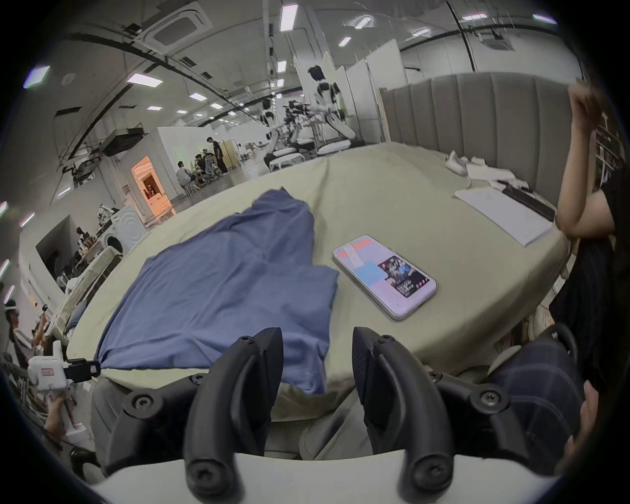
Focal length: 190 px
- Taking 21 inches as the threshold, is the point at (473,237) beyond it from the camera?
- No.
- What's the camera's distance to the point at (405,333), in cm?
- Looks like 16.2 centimetres.
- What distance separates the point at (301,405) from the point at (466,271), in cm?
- Just about 25.4 centimetres.
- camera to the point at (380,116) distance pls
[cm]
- Somewhere near 260.6 centimetres.
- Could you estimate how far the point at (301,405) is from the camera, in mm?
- I'd estimate 153 millimetres.
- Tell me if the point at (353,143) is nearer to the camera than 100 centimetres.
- No.
